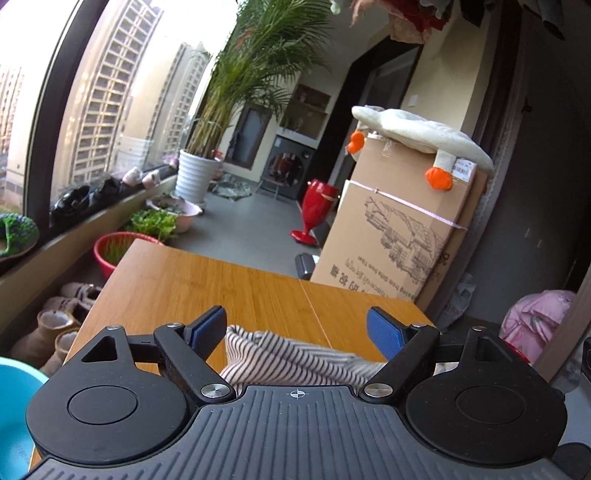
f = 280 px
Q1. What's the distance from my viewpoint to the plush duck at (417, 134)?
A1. 742 mm.

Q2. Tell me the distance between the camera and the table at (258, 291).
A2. 372 mm.

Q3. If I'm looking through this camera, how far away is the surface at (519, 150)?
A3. 1479 mm.

